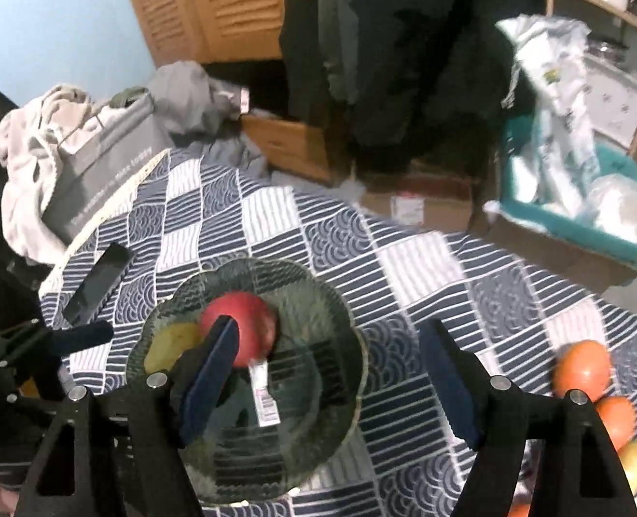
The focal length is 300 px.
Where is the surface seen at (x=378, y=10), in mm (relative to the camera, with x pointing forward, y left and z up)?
(324, -87, 369)

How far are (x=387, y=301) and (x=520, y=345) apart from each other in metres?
0.150

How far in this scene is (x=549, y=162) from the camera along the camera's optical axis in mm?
367

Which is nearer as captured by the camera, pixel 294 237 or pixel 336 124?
pixel 294 237

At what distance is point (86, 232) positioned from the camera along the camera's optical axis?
0.428 m

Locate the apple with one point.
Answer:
[244, 329]

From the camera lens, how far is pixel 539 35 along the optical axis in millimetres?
248

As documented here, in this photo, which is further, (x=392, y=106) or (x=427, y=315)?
(x=392, y=106)

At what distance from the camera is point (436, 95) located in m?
0.478

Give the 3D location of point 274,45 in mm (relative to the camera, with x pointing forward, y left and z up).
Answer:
(588, 112, 520)

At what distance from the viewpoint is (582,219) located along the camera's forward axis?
35.2cm

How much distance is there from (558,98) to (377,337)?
431 millimetres

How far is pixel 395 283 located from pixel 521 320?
144mm

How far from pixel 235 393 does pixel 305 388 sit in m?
0.072

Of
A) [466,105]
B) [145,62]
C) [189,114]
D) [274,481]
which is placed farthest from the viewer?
[145,62]

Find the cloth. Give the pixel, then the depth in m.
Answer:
[437,271], 0.288 m

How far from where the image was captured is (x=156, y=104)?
0.635 metres

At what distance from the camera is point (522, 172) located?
0.427 metres

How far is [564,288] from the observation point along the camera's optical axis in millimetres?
243

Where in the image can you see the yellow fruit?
(635, 464)
